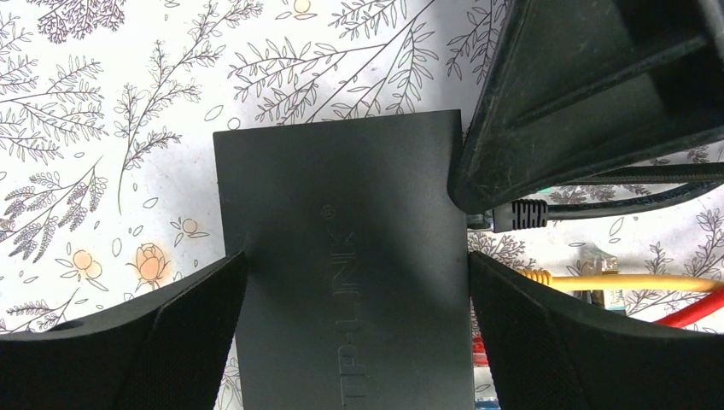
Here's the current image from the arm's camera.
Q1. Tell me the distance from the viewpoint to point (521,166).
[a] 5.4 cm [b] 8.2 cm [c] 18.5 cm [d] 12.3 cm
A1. [d]

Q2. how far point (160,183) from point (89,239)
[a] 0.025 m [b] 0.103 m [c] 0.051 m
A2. [c]

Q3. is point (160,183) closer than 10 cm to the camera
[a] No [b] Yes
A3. [a]

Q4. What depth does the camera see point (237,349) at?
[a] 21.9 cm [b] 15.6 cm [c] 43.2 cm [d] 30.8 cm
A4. [b]

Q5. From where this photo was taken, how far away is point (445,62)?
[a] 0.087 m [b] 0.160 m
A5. [b]

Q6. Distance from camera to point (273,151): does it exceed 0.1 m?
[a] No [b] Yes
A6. [b]

